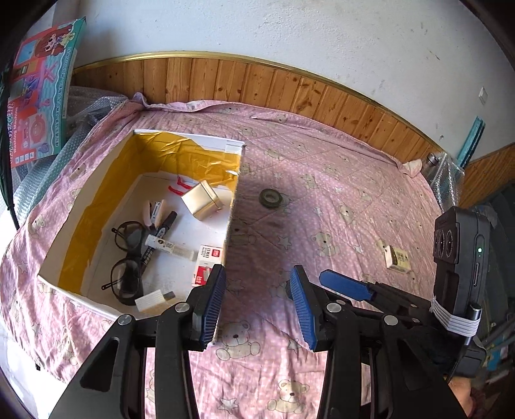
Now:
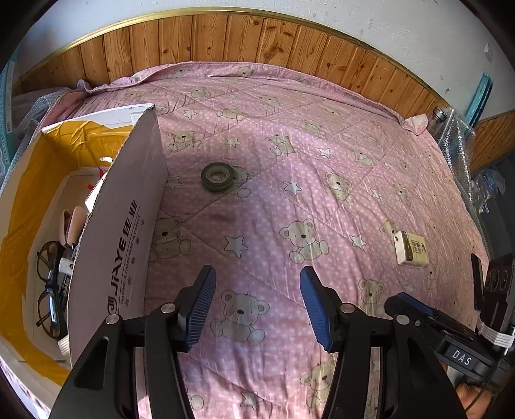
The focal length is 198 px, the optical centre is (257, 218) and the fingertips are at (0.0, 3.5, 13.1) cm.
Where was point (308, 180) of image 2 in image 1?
[327, 208]
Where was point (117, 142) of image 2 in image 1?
[206, 160]
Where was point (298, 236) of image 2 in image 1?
[321, 241]
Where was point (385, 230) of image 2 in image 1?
[377, 245]
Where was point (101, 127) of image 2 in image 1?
[197, 146]
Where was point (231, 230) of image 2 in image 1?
[281, 233]
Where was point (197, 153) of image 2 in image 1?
[254, 180]
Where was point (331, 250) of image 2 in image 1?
[342, 252]
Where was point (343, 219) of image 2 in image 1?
[349, 235]
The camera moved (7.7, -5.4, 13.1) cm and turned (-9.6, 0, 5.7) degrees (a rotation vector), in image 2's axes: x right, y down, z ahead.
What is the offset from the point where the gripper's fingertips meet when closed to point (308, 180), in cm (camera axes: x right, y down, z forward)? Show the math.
Match in image 1: (327, 208)
Lens distortion: too large to triangulate
Estimated depth ≈ 30.6 cm
Right of the camera ≈ 8.2 cm
Down from the camera ≈ -6.0 cm
From the fingertips = (right, down, depth) − fingertips = (8.2, -6.0, 30.6) − (0.0, 3.5, 13.1) = (8.2, -9.5, 17.5) cm
Is that point where the fingertips would close? no
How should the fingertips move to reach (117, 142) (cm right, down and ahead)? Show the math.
Match in image 1: (206, 160)
Lens distortion: too large to triangulate
Estimated depth ≈ 20.3 cm
Right of the camera ≈ -18.7 cm
Down from the camera ≈ -10.2 cm
From the fingertips = (right, down, depth) − fingertips = (-18.7, -10.2, 20.3) − (0.0, 3.5, 13.1) = (-18.7, -13.7, 7.2) cm
Is that point where the fingertips would close? no
